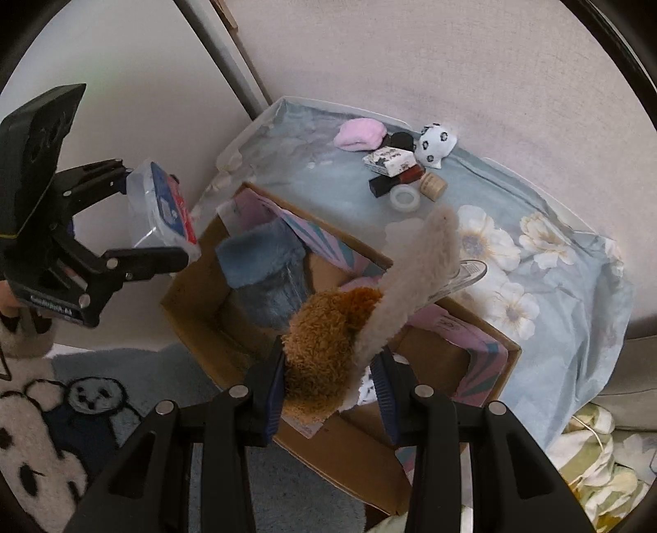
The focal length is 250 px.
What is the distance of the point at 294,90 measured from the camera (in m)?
0.365

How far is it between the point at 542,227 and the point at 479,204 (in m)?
0.101

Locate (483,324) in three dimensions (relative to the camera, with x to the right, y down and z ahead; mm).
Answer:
(114, 37, 162)

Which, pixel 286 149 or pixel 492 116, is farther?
pixel 286 149

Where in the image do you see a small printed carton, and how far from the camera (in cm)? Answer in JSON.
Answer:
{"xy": [388, 159], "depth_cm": 29.4}

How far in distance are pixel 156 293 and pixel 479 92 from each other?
1.760 feet

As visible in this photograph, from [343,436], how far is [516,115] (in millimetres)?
395

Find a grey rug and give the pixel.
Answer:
(123,365)

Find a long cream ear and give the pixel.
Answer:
(415, 282)

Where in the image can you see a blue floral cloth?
(554,288)

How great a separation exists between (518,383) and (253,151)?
1.714 ft

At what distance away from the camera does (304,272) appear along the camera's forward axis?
0.934ft

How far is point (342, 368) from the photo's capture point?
0.334 ft

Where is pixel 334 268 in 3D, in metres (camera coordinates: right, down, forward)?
(0.005, -0.007, 0.296)

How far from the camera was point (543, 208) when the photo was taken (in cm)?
24.8

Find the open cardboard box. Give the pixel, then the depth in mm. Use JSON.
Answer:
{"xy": [230, 327], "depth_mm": 301}

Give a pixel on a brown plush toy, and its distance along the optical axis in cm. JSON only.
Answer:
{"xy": [325, 349], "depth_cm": 10.1}

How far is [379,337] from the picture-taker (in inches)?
3.87

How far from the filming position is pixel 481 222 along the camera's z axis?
27.5 cm

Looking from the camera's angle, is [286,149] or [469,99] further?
[286,149]

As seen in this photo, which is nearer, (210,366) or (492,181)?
(210,366)

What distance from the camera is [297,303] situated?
27.0cm

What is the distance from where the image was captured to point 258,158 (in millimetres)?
382
